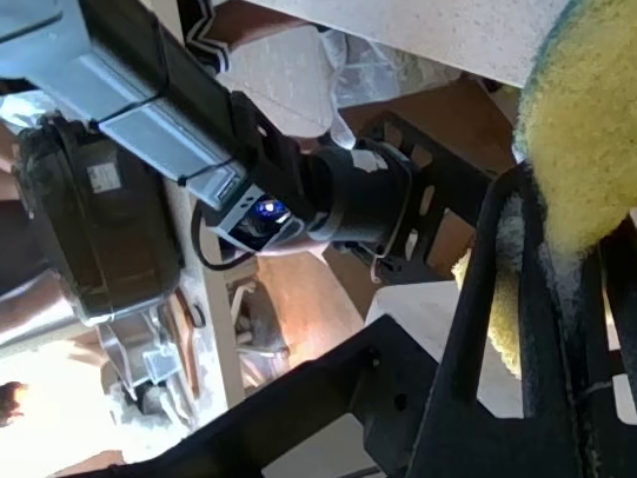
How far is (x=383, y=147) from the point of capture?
733 mm

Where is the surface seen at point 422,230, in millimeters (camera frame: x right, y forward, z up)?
(97, 706, 9)

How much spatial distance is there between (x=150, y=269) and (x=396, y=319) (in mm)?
1134

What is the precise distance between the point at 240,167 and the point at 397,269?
23.1cm

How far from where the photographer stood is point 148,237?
1445 millimetres

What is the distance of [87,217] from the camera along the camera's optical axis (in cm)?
138.4

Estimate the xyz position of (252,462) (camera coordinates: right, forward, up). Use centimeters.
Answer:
(-2.8, 36.6, -10.2)

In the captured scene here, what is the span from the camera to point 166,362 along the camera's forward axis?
1827 millimetres

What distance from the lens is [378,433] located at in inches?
14.24

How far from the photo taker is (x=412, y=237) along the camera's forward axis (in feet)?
2.352

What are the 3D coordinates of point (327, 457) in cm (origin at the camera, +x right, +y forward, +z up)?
(0.6, 38.7, -10.8)

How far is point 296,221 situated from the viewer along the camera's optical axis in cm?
64.9

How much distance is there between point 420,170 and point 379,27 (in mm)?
134

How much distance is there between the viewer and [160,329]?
5.907ft

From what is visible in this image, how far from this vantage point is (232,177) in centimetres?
58.0
